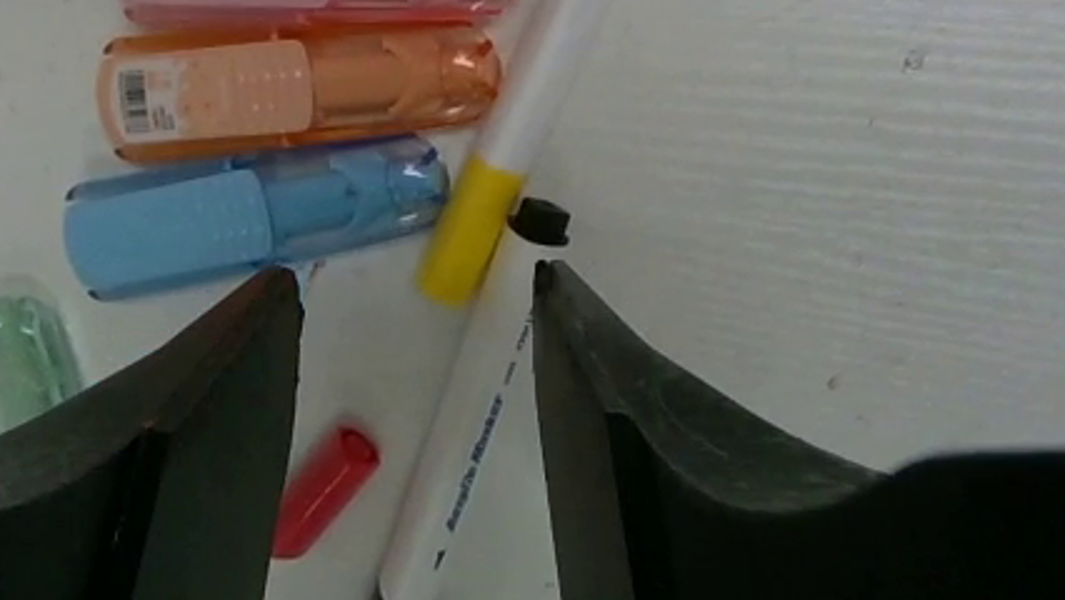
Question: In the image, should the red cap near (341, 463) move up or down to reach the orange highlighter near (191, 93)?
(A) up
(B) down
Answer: (A)

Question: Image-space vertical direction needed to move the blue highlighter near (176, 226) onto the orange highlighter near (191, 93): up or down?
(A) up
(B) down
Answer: (A)

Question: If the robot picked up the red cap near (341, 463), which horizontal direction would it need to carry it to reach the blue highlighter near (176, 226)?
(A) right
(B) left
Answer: (B)

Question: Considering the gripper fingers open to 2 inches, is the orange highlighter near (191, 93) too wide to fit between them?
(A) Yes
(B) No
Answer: (B)

